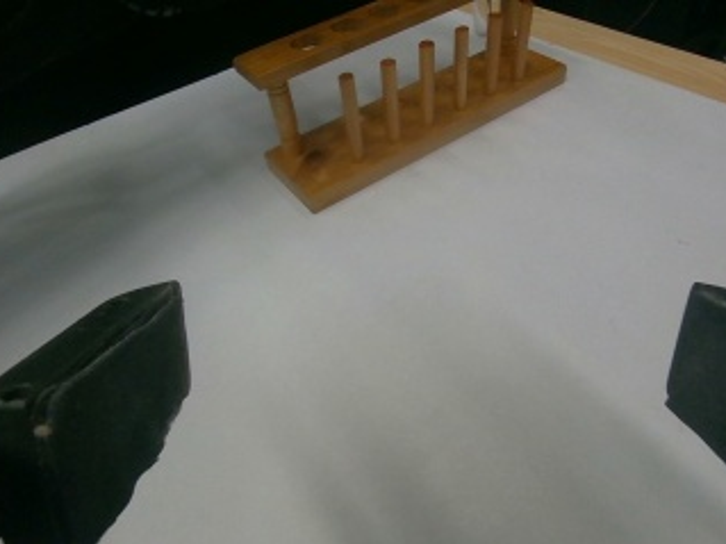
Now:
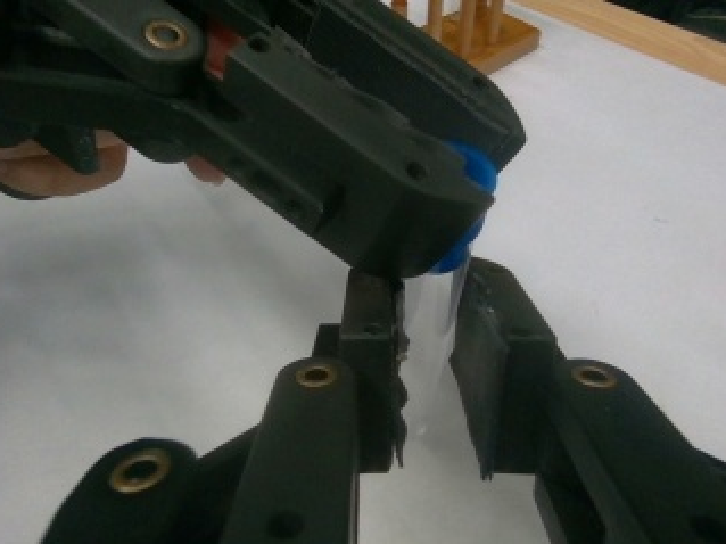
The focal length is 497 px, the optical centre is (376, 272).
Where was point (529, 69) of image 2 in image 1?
[555, 103]
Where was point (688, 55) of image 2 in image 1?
[718, 85]
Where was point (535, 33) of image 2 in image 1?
[561, 68]
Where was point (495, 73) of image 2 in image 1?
[521, 107]
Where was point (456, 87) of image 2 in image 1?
moved
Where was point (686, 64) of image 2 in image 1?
[716, 94]
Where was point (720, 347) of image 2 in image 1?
out of view
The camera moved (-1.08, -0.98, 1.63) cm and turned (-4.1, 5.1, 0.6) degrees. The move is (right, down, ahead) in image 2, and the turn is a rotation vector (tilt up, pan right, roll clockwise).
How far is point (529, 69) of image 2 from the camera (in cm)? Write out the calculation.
Match in image 1: (555, 103)
Lens distortion: small
With the camera's turn undone = (555, 103) rotated by (4.1, -5.1, -0.6) degrees = (509, 66)
Shift in x = 509 - 529 = -20 px
Pixels from centre = 509 - 376 = 133 px
Depth = (focal length × move right - pixels from centre × move ahead) / shift = (497 × (-1.08) - 133 × 1.63) / (-20) = (-536.76 - 216.79) / (-20) = -753.55 / (-20) = 37.7 cm
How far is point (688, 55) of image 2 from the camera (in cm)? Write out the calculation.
Match in image 1: (718, 85)
Lens distortion: small
With the camera's turn undone = (718, 85) rotated by (4.1, -5.1, -0.6) degrees = (663, 52)
Shift in x = 663 - 688 = -25 px
Pixels from centre = 663 - 376 = 287 px
Depth = (focal length × move right - pixels from centre × move ahead) / shift = (497 × (-1.08) - 287 × 1.63) / (-25) = (-536.76 - 467.81) / (-25) = -1004.57 / (-25) = 40.2 cm
